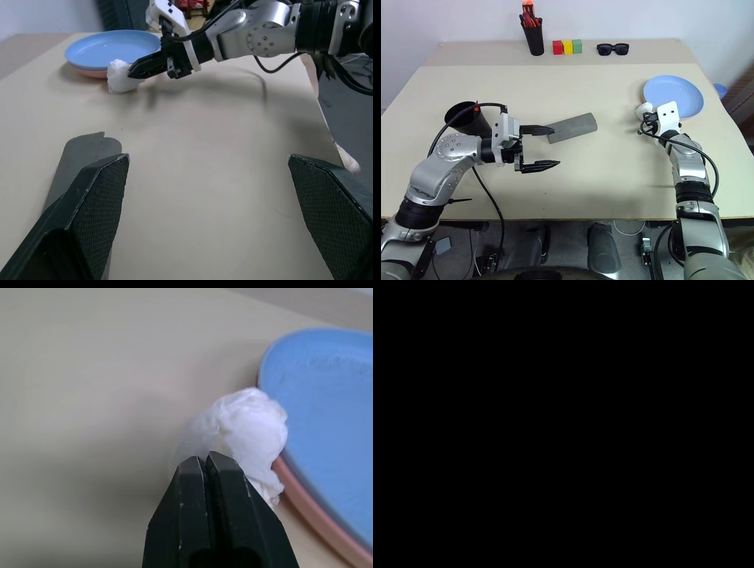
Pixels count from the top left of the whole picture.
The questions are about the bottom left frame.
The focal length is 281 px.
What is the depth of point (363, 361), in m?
0.225
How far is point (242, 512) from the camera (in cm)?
6.4
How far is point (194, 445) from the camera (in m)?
0.113
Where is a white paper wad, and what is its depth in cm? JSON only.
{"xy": [249, 437], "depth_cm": 10.6}
